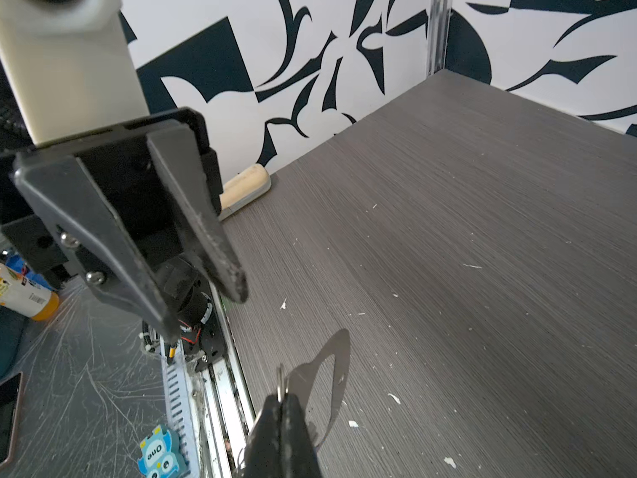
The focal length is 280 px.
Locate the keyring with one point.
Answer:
(328, 376)

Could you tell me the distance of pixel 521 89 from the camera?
0.671 m

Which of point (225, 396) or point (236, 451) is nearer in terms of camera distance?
point (236, 451)

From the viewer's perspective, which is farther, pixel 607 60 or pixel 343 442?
pixel 607 60

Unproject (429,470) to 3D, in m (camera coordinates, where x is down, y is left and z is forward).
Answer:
(0.237, -0.118, 0.321)

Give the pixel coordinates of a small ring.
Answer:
(280,381)

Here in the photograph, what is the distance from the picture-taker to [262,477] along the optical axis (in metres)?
0.061

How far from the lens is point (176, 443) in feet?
1.201

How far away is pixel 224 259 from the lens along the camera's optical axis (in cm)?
9.8

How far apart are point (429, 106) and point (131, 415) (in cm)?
82.6

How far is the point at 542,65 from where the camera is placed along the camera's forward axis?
0.619 metres

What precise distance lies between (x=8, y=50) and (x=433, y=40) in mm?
878

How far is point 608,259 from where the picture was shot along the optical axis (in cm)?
42.2

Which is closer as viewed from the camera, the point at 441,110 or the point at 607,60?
the point at 607,60

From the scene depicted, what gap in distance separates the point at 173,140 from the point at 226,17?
1.782 ft

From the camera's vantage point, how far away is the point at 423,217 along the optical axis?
520 mm

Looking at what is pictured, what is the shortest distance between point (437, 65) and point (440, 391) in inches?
29.99

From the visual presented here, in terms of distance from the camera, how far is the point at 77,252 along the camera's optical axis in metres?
0.095

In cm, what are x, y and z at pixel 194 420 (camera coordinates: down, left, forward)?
(24.9, 18.3, 38.8)
